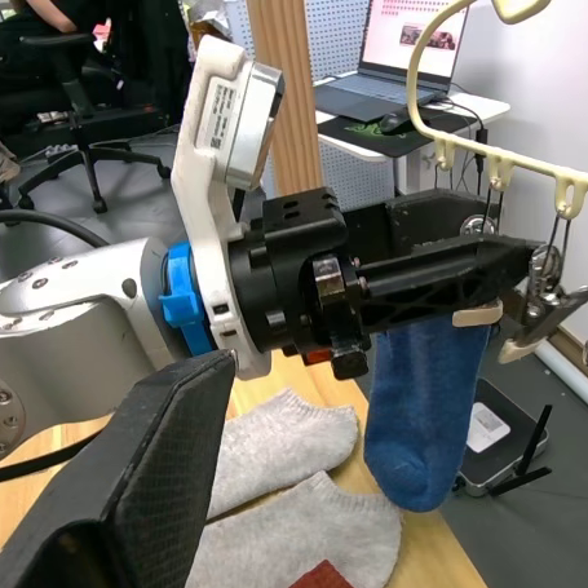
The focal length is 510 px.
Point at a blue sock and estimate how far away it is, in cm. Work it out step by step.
Pixel: (420, 393)
Endpoints: (369, 400), (468, 421)
Apparent size = √((468 - 369)² + (421 - 400)²) = 101 px
Physical size ≈ 5.3 cm
Distance from the camera = focal length × physical size / apparent size = 510 × 5.3 / 101 = 26.8 cm
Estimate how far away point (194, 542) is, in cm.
8.1
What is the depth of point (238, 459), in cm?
35.6
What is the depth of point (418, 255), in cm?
16.6
